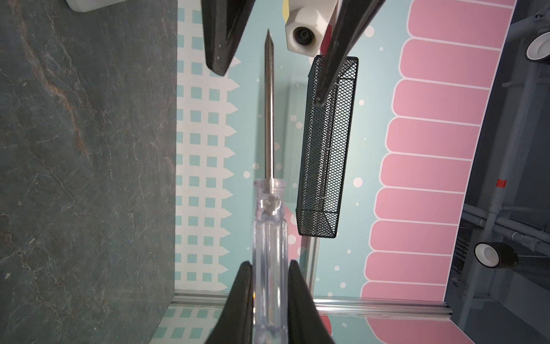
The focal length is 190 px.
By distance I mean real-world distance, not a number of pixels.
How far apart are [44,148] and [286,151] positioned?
0.482 m

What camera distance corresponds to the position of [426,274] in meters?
0.690

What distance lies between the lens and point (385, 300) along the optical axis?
27.10 inches

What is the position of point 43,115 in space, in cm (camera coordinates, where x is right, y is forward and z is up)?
(-23.6, 20.0, 4.7)

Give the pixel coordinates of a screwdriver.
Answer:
[269, 223]

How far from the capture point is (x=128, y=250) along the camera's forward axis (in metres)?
0.357

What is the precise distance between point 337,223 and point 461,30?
2.128 ft

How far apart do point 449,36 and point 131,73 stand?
2.696 ft

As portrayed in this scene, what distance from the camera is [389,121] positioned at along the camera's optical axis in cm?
59.4

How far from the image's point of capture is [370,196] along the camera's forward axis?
0.631 meters

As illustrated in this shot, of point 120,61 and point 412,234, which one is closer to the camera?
point 120,61

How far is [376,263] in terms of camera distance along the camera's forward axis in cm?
67.0

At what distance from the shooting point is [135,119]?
34.6 cm

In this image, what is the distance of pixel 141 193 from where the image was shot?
14.99 inches

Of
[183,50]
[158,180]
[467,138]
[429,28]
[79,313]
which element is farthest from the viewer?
[467,138]

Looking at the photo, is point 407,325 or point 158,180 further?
point 407,325

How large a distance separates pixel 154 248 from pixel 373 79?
72.2 cm

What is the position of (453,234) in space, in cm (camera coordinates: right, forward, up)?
(64.1, 67.1, -22.9)
